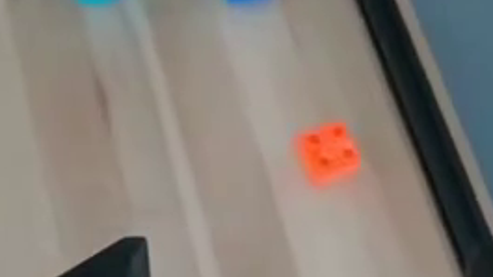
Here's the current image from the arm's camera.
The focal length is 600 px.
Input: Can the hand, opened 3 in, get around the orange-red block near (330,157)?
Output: Yes
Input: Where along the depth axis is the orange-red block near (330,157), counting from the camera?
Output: 15.1 in
